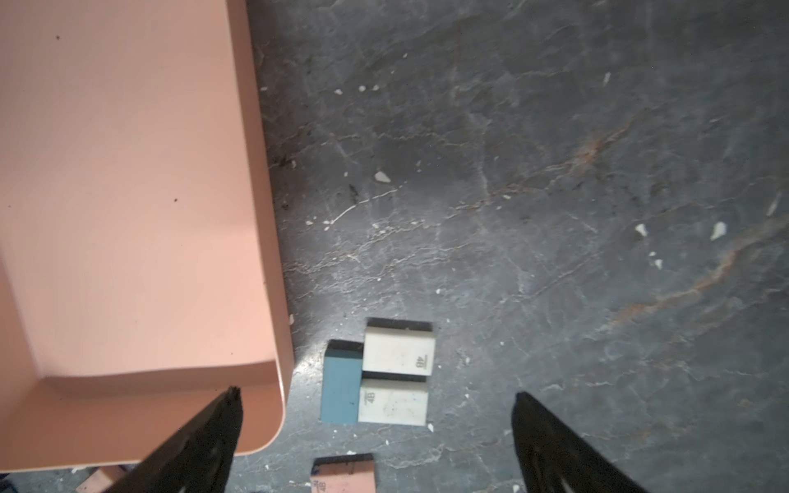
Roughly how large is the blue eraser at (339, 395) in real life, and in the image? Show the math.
Physical size ≈ 4.7 cm
Endpoints: (337, 423), (344, 349)
Size in pixels = sqrt((344 - 337)^2 + (423 - 349)^2) = 74 px
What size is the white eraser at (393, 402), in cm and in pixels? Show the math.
Physical size ≈ 4.4 cm
Endpoints: (359, 400), (427, 404)
Size in pixels = sqrt((427 - 359)^2 + (404 - 400)^2) = 68 px
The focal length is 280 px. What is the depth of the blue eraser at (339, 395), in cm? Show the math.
Depth = focal length * physical size / size in pixels = 280 * 4.7 / 74 = 17.8 cm
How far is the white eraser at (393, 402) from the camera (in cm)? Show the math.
Depth = focal length * physical size / size in pixels = 280 * 4.4 / 68 = 18.1 cm
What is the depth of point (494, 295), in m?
0.18
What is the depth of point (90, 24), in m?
0.15
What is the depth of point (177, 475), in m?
0.07
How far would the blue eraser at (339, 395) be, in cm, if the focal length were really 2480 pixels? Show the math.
Depth = focal length * physical size / size in pixels = 2480 * 4.7 / 74 = 157.5 cm
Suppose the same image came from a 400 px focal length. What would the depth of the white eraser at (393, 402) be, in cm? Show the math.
Depth = focal length * physical size / size in pixels = 400 * 4.4 / 68 = 25.9 cm
